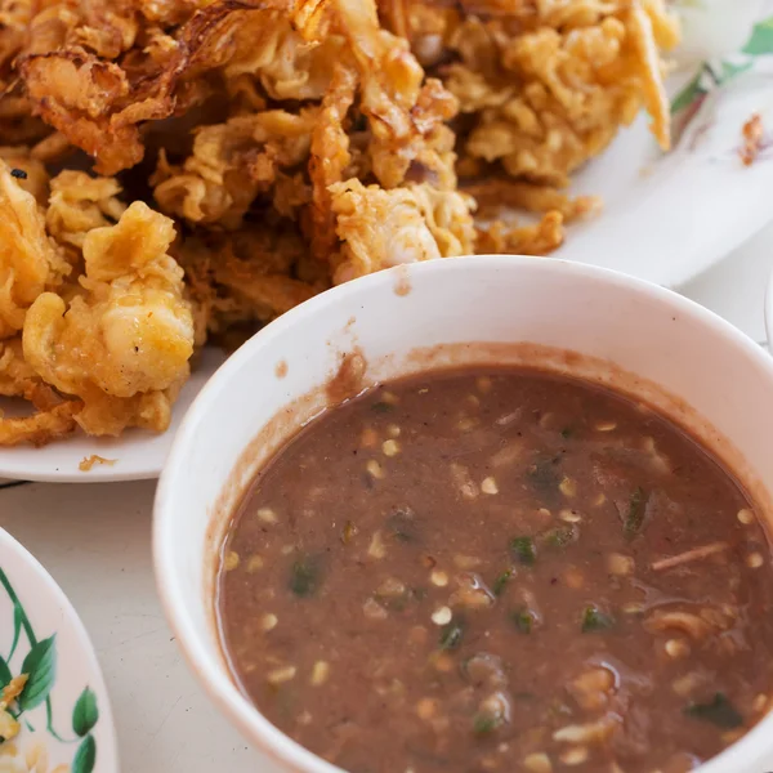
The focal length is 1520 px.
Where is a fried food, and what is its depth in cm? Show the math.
Position in the image: (117, 327)
Edge pixels: (97, 433), (141, 204)
Size in the image = √((141 − 97)² + (433 − 204)²) = 233 px
Real size ≈ 4.7 cm
Depth = focal length × real size ÷ size in the image = 1520 × 4.7 ÷ 233 = 30.7 cm
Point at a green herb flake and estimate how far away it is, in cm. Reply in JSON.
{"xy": [716, 713], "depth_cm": 22.9}
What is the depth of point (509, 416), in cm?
26.8
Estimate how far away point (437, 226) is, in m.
0.335
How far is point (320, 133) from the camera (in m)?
0.326
